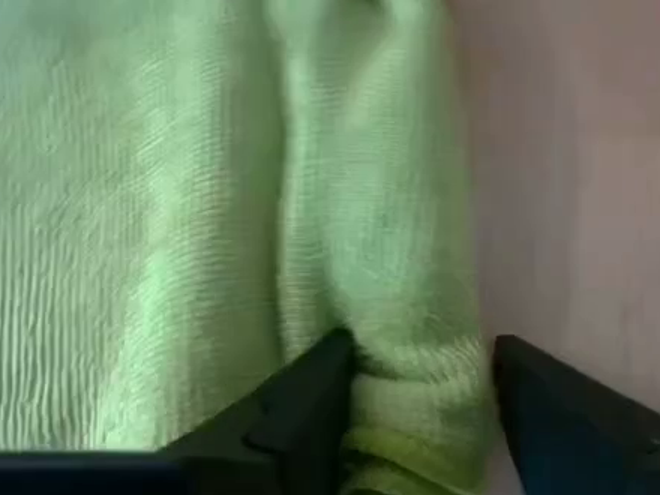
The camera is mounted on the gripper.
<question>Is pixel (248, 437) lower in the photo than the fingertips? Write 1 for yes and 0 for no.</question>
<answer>1</answer>
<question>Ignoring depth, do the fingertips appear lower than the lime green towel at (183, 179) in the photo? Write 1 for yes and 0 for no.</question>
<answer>1</answer>
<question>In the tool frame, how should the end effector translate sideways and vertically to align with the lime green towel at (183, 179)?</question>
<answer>5.5 cm left, 3.9 cm up</answer>
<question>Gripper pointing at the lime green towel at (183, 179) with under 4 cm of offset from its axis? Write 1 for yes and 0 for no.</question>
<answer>0</answer>
